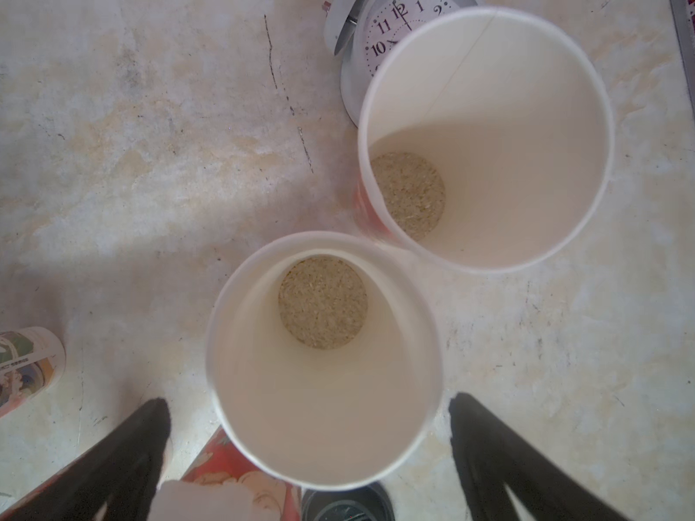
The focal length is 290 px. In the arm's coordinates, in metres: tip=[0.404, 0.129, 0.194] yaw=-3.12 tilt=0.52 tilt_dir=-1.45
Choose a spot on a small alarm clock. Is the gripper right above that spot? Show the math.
Small alarm clock: at (356, 40)
Where the gripper would land: (318, 325)
Gap right in the image ≈ 0.029 m
Gap up in the image ≈ 0.214 m
Image right, in the arm's axes = (cos(yaw), sin(yaw)) = (cos(-3.12), sin(-3.12)) = (-1.000, -0.022)
Image up, in the arm's axes = (-sin(yaw), cos(yaw)) = (0.022, -1.000)
Move = gap right × image right + gap up × image up = 0.029 × (-1.000, -0.022) + 0.214 × (0.022, -1.000) = (-0.024, -0.215) m
Goal = tip + move = (0.404, 0.129) + (-0.024, -0.215) = (0.380, -0.086) m
Distance to move = √((-0.024)² + (-0.215)²) = 0.216 m
Lined up (within 0.02 m)? 0.216 ≥ 0.02, so no
